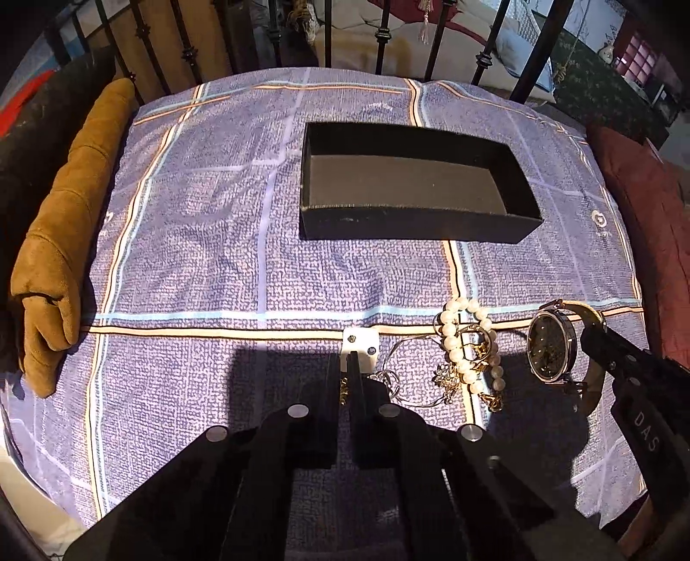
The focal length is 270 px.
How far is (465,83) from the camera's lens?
279 millimetres

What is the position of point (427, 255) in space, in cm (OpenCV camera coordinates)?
(6.5, -2.8, 20.1)

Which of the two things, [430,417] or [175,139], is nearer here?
[430,417]

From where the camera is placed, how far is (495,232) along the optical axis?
0.19 meters

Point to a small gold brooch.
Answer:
[343,390]

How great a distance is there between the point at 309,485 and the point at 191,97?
0.48 m

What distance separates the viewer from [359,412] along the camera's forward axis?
8.5cm

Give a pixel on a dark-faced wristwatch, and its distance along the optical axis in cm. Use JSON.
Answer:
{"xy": [551, 347], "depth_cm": 11.2}

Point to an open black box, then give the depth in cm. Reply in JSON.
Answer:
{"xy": [413, 185], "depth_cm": 22.1}

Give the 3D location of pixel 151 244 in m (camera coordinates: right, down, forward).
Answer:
(-0.174, -0.041, 0.190)

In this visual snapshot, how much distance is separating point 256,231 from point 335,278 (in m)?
0.07

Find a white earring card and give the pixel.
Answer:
[361,345]

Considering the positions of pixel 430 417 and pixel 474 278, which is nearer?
pixel 430 417

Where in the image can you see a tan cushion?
(64,241)

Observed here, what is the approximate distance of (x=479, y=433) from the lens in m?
0.07

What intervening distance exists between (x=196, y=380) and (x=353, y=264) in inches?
5.55

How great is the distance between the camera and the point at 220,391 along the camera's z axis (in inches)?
6.01

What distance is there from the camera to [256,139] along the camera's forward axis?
231 mm

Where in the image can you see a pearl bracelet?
(467,345)

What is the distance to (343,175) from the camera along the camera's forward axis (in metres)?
0.22

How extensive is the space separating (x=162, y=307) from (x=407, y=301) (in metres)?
0.19

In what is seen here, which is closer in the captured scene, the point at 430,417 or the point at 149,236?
the point at 430,417

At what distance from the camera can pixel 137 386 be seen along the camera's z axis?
0.15 meters
